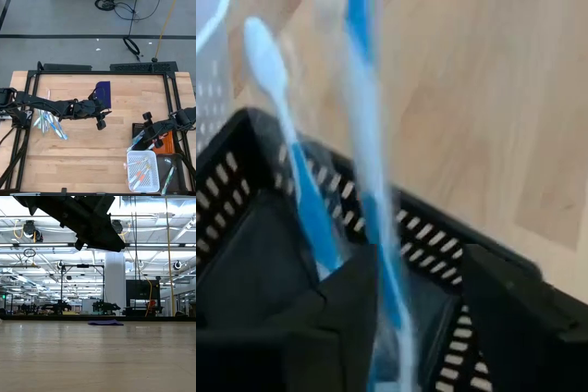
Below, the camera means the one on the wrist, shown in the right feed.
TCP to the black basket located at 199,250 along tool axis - 4.6 centimetres
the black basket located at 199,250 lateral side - left
